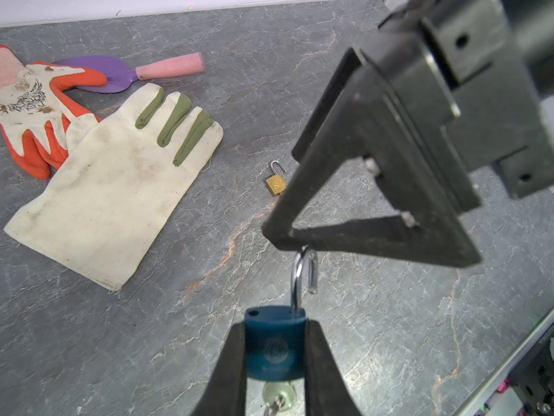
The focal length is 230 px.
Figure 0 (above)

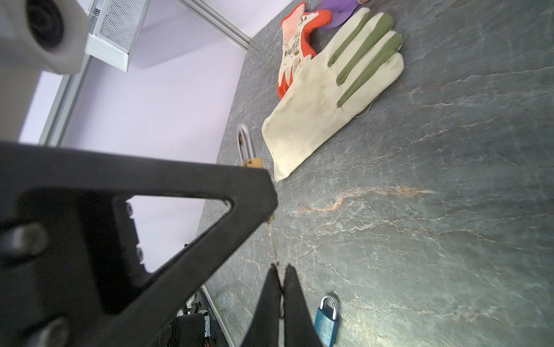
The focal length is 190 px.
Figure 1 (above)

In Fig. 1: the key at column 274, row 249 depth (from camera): 30.1 cm.
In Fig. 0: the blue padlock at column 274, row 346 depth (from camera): 9.0 cm.
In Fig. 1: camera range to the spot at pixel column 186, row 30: 63.0 cm.
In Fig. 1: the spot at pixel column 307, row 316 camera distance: 6.4 cm.
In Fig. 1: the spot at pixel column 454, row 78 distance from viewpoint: 18.3 cm.
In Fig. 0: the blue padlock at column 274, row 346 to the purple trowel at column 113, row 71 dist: 42.9 cm.
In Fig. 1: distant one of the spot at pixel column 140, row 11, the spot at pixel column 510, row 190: The spot at pixel column 140, row 11.
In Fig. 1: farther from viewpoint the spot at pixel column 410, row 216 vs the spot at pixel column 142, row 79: The spot at pixel column 142, row 79.
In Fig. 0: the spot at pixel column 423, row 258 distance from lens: 8.6 cm.
